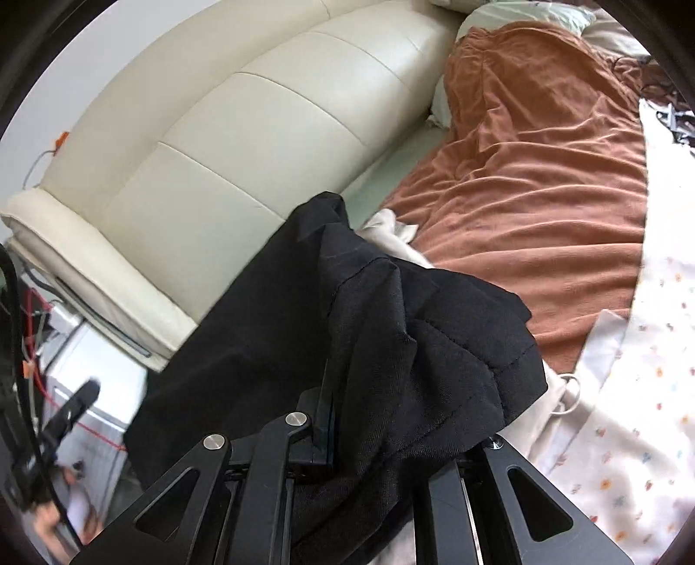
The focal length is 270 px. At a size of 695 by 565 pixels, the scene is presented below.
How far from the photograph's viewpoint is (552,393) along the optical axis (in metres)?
0.115

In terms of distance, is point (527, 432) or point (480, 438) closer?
point (480, 438)

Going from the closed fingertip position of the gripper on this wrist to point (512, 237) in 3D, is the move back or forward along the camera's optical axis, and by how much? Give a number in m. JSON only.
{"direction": "forward", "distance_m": 0.083}

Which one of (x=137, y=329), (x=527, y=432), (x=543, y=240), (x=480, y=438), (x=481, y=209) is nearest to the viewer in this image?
(x=480, y=438)

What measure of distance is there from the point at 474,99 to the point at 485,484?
1.831 ft

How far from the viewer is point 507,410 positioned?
0.239ft

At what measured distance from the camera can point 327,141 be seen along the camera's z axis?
48.8cm

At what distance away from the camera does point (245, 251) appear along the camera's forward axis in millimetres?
493

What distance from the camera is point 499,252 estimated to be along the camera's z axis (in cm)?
21.4

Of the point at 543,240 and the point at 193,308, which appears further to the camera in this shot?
the point at 193,308

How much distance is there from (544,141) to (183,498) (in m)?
0.460

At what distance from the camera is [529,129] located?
0.277 meters

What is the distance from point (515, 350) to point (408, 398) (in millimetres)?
43

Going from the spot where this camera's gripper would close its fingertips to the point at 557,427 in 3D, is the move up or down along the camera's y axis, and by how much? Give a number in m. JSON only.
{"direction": "down", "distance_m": 0.037}

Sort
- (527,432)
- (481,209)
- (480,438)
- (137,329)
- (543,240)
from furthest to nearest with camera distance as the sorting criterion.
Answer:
(137,329)
(481,209)
(543,240)
(527,432)
(480,438)

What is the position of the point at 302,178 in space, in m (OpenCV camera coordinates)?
(-0.094, -0.245, 0.495)

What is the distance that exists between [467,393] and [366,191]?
51.2cm

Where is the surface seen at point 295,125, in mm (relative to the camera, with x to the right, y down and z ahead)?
(-111, -359, 459)

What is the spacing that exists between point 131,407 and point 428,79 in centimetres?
96.6

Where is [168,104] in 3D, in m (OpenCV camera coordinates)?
(-0.397, -0.431, 0.365)

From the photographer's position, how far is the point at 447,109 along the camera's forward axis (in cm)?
46.4

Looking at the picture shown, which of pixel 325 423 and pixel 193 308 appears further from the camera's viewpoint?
pixel 193 308

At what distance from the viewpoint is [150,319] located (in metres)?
0.398

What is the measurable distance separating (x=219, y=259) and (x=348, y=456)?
0.492 m

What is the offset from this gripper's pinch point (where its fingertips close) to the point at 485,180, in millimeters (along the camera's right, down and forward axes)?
(166, -186, 148)

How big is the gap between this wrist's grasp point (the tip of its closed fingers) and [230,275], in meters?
0.440

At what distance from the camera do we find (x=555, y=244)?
0.580 feet
